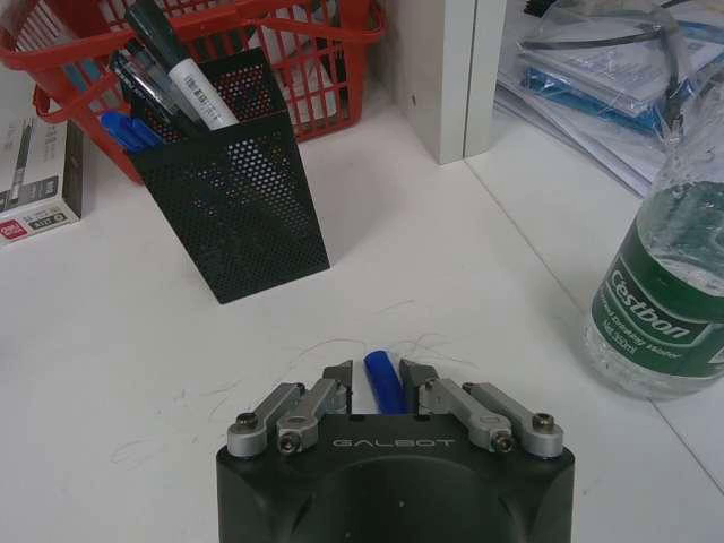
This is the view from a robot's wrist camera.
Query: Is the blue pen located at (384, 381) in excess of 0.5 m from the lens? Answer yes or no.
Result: no
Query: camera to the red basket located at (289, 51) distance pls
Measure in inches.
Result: 11.6 in
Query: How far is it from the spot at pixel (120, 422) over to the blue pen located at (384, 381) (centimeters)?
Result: 14.1 cm
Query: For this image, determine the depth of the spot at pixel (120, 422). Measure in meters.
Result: 0.231 m
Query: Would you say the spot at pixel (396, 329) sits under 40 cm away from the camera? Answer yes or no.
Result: yes
